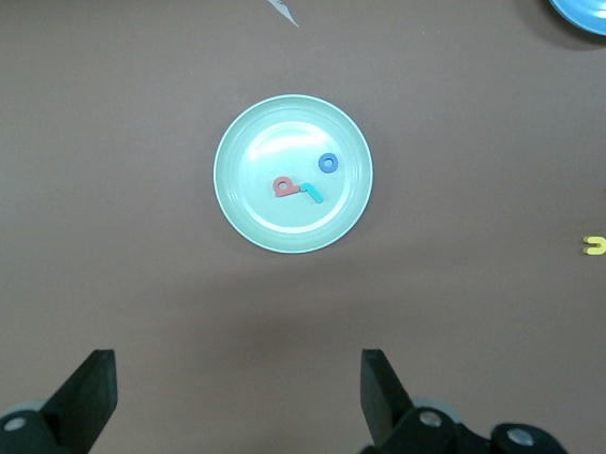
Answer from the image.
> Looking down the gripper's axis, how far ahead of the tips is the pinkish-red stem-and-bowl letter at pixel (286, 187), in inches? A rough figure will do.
15 inches
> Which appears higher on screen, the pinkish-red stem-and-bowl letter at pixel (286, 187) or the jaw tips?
the pinkish-red stem-and-bowl letter at pixel (286, 187)
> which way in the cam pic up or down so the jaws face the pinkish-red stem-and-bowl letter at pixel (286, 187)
up
